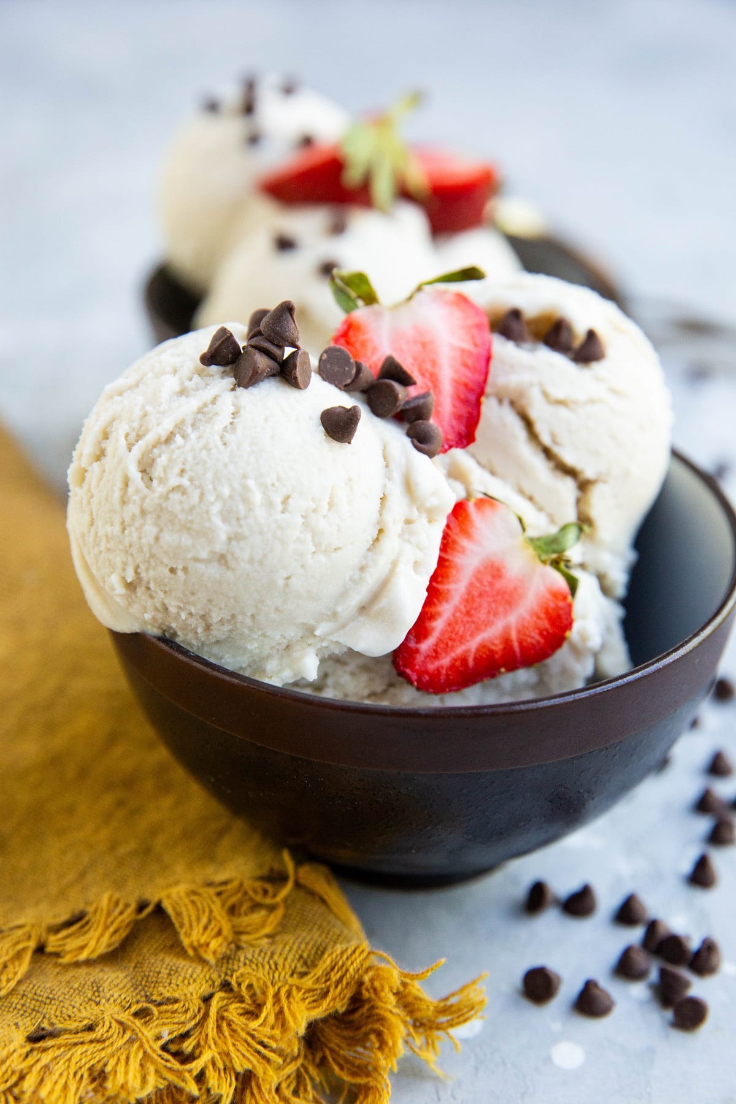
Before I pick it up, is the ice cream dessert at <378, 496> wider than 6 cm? yes
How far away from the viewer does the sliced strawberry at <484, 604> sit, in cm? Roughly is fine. 27
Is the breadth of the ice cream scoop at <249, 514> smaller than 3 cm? no
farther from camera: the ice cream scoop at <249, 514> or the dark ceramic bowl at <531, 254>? dark ceramic bowl
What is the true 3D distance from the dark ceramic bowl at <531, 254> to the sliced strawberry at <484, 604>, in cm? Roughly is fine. 22
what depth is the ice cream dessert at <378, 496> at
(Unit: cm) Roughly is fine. 26
